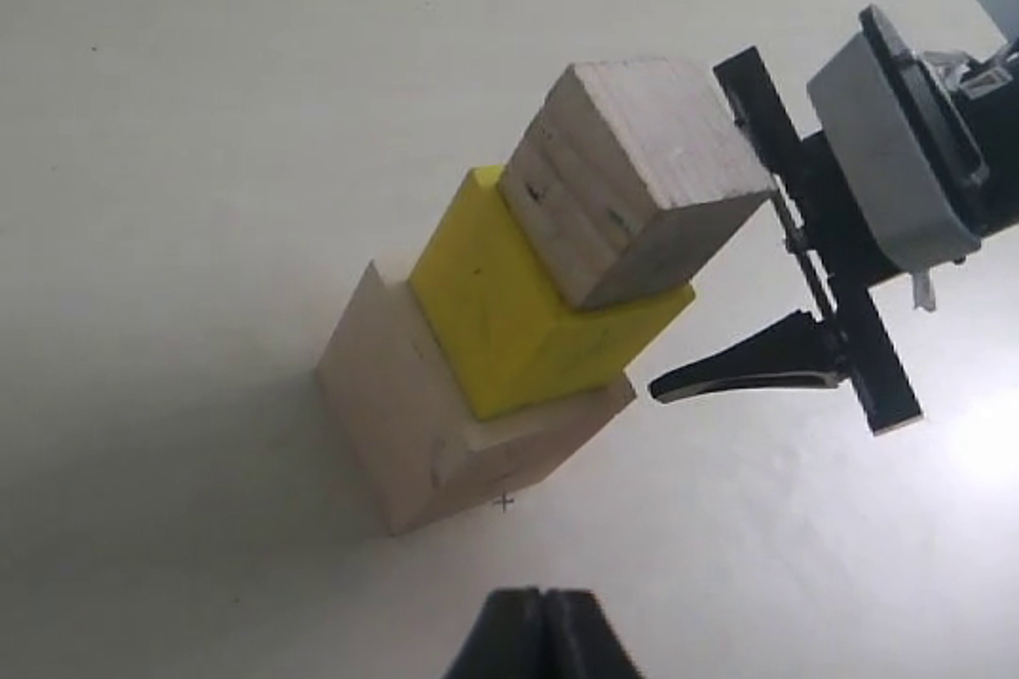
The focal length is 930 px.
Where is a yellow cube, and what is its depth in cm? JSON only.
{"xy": [520, 349], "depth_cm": 28.7}
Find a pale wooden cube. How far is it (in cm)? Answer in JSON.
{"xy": [630, 179], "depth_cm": 24.5}
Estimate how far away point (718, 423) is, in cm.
48.0
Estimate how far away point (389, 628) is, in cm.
35.4
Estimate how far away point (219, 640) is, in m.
0.325
